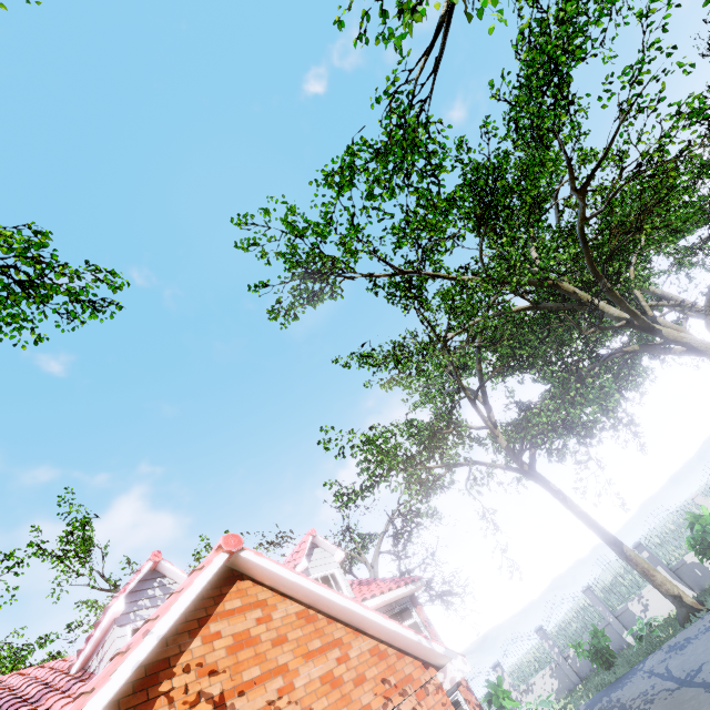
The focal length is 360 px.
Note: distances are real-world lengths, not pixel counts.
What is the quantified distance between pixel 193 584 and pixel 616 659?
2020cm

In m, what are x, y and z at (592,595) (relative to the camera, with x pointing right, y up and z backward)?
(11.33, -11.44, -16.91)

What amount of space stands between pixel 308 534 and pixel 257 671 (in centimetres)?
1065

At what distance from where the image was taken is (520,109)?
9.50 metres

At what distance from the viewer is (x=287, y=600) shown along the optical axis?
523 cm

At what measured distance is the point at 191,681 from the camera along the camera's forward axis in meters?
3.83

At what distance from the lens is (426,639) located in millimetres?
5730

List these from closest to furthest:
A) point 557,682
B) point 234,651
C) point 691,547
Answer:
point 234,651, point 691,547, point 557,682

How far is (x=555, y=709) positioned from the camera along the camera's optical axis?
16375 mm

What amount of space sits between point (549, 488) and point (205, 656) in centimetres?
1731

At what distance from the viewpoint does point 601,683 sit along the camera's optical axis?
1454cm

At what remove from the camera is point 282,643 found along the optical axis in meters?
4.69

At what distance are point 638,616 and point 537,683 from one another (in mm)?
6145

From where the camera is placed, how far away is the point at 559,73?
8.77 metres

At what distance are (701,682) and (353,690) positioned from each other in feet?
34.6

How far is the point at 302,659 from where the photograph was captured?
467 centimetres

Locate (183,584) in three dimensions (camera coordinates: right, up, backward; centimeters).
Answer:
(-213, -285, -441)

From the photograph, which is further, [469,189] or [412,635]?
[469,189]

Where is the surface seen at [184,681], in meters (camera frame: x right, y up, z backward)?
(-1.82, -3.50, -3.80)

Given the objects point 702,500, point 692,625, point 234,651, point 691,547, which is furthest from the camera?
point 702,500

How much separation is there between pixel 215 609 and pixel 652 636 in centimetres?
1937

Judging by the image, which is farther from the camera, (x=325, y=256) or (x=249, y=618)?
(x=325, y=256)

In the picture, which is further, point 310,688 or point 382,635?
point 382,635
